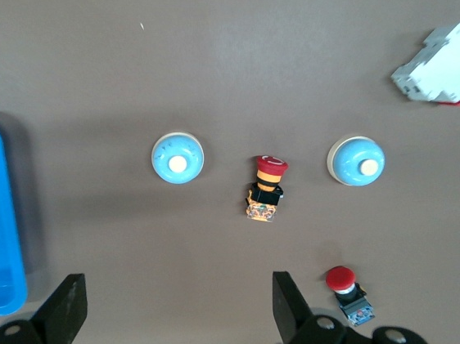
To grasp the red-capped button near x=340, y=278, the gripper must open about 36 millimeters.
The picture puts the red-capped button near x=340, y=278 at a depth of 423 millimeters.
